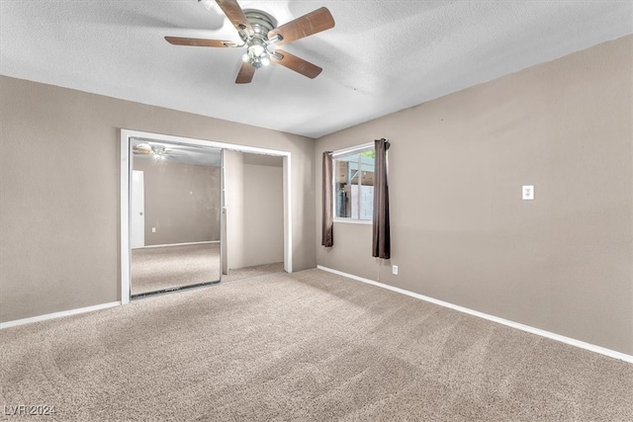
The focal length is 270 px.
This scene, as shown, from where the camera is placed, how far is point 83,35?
1946 millimetres

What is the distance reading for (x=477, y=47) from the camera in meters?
2.09

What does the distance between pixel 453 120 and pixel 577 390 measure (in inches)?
97.6

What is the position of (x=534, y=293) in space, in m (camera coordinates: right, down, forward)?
(1.94, 0.73, 2.38)

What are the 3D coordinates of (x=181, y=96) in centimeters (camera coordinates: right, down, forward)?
(-154, -131, 304)

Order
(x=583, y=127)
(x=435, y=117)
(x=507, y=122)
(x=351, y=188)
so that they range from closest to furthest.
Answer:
1. (x=583, y=127)
2. (x=507, y=122)
3. (x=435, y=117)
4. (x=351, y=188)

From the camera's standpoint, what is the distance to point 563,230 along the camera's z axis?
2221 millimetres

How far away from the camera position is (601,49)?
204 centimetres

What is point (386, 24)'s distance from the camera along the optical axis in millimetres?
1814

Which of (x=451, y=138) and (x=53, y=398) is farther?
(x=451, y=138)

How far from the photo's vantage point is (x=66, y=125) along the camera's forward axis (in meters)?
2.81

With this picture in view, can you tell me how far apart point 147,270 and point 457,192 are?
402 centimetres

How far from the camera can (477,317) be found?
2.70m

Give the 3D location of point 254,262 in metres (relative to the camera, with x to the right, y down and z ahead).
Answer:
(-1.18, 0.99, 5.10)

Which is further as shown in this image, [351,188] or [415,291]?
[351,188]

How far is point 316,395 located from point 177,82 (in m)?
3.01

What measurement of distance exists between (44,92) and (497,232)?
476 centimetres

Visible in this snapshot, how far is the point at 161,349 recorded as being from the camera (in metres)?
2.12

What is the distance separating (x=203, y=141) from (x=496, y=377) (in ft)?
12.9

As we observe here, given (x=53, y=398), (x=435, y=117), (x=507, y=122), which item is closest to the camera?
(x=53, y=398)

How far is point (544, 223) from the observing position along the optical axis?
2318 millimetres

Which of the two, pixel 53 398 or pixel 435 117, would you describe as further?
pixel 435 117

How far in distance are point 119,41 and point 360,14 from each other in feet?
5.93
